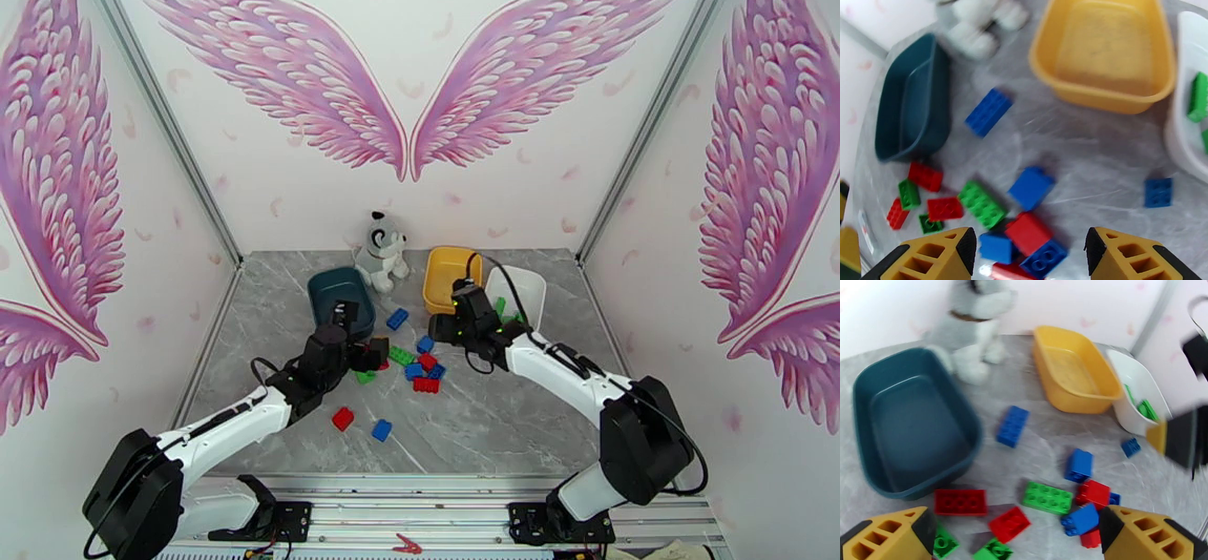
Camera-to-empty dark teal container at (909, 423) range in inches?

10.8

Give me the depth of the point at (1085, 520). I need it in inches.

8.6

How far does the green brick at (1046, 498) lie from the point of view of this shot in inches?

9.4

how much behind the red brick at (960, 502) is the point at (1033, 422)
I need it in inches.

4.6

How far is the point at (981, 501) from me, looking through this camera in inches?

8.7

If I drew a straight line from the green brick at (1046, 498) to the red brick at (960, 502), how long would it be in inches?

4.4

